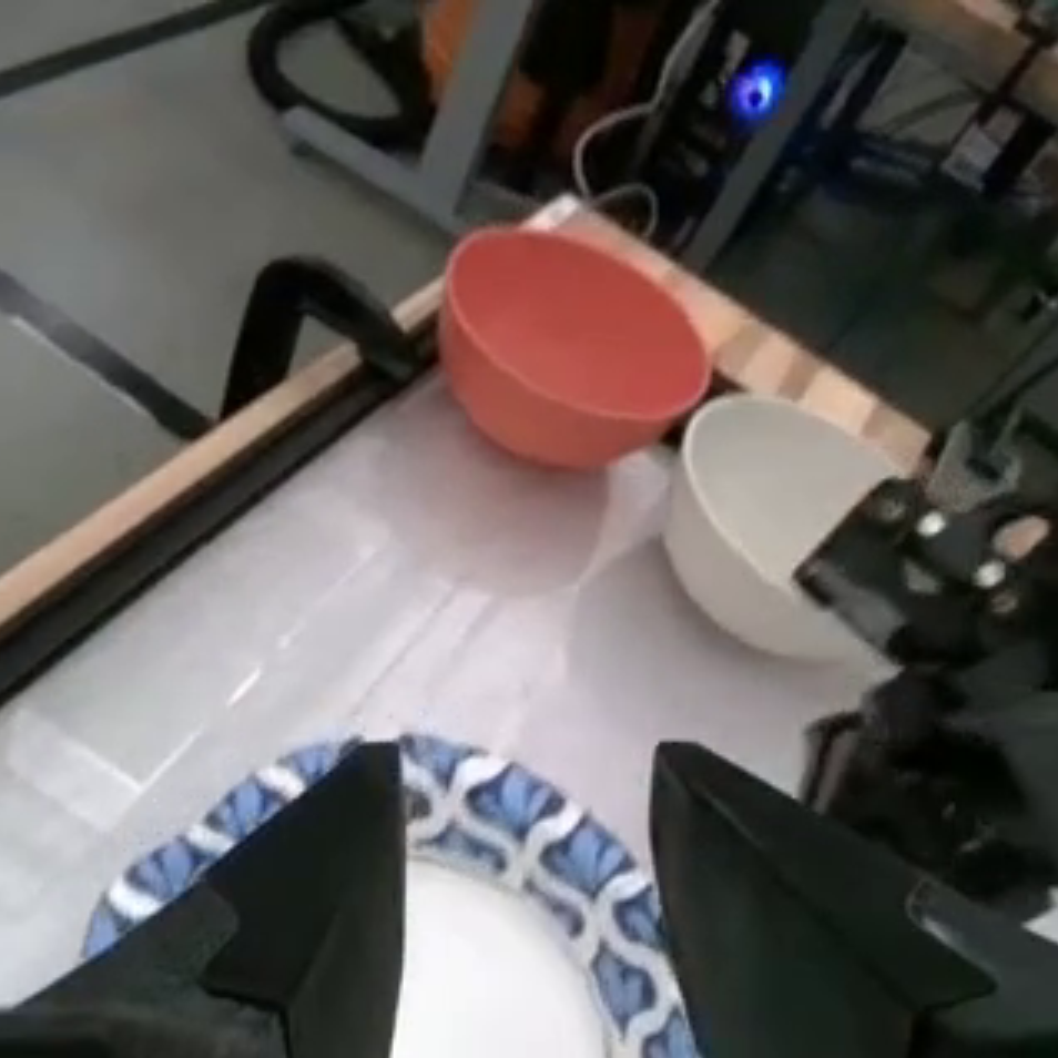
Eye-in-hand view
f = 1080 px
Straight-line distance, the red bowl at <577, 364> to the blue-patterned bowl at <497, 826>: 29.8 cm.
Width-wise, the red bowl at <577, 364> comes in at 14.6 cm.
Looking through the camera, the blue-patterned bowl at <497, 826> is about 41.3 cm away.
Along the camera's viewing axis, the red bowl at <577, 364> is 60.5 cm out.
